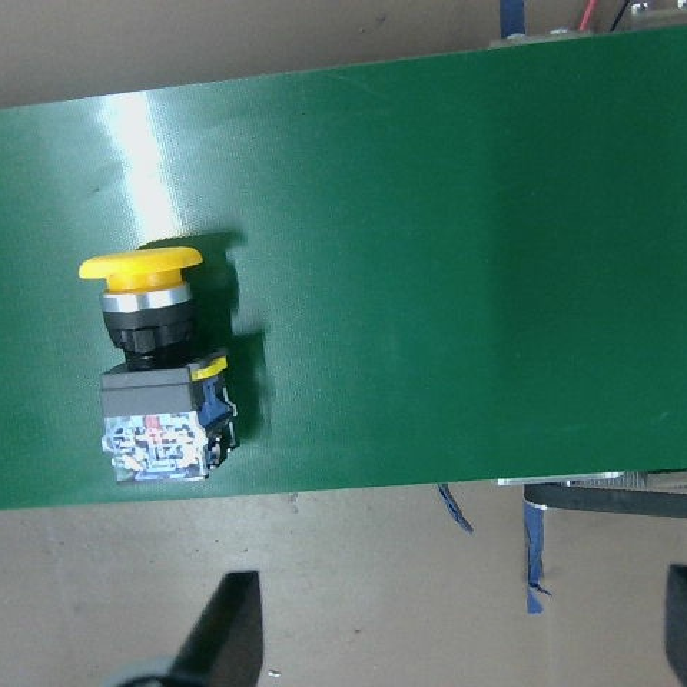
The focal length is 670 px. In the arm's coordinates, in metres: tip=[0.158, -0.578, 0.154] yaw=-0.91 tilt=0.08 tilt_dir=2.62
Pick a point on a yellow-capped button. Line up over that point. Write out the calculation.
Yellow-capped button: pixel (152, 268)
Spot straight below the gripper: (461, 463)
Offset right in the image ≈ -0.102 m
Offset up in the image ≈ 0.076 m
Image right, in the arm's axes = (cos(yaw), sin(yaw)) = (cos(-0.91), sin(-0.91)) = (0.614, -0.790)
Image up, in the arm's axes = (-sin(yaw), cos(yaw)) = (0.790, 0.614)
Move = offset right × image right + offset up × image up = -0.102 × (0.614, -0.790) + 0.076 × (0.790, 0.614) = (-0.003, 0.127) m
Target = tip + move = (0.158, -0.578) + (-0.003, 0.127) = (0.155, -0.451) m
Distance to move = √((-0.003)² + 0.127²) = 0.127 m
Lined up already (within 0.02 m)? 0.127 ≥ 0.02, so no
